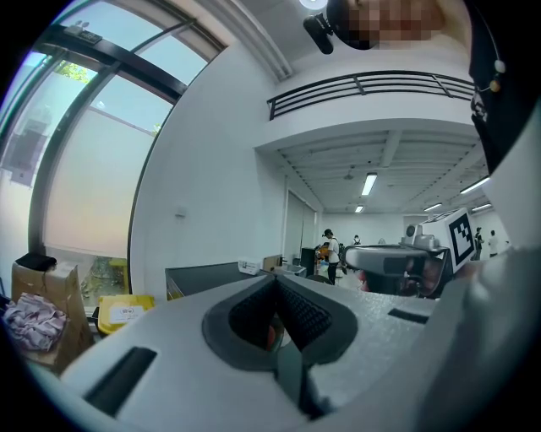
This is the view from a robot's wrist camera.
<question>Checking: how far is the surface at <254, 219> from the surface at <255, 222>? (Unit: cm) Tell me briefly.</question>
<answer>distance from the surface at <254, 219> to the surface at <255, 222> is roughly 5 cm</answer>
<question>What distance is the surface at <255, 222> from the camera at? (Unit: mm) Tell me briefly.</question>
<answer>In camera coordinates, the surface at <255, 222> has a depth of 1796 mm.</answer>
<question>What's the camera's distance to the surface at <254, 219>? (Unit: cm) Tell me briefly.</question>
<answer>In this image, the depth of the surface at <254, 219> is roughly 177 cm.</answer>
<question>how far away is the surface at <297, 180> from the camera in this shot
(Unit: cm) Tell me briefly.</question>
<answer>The surface at <297, 180> is at a depth of 298 cm.</answer>
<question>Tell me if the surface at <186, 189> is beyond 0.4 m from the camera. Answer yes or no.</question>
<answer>yes</answer>
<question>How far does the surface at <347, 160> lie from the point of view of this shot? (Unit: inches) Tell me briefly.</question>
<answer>The camera is separated from the surface at <347, 160> by 80 in.</answer>
